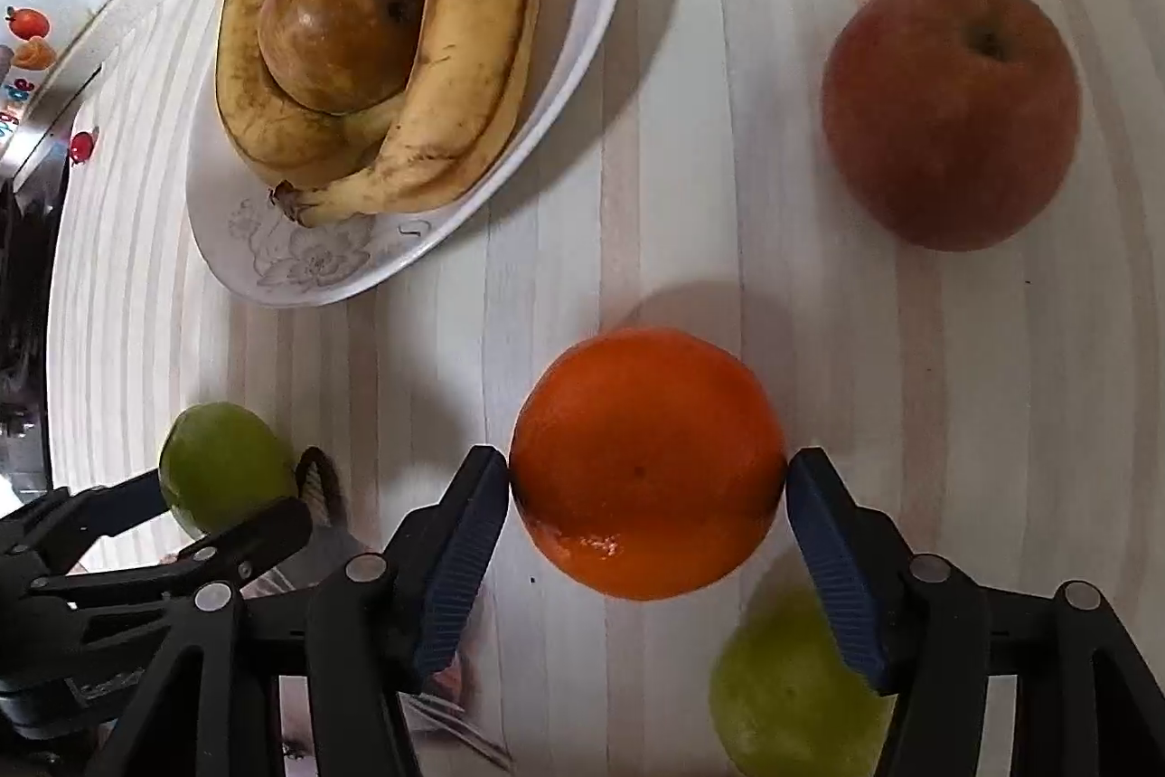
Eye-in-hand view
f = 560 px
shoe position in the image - No shoe in view.
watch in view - No.
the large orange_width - 2.3 in.
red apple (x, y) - x=953, y=106
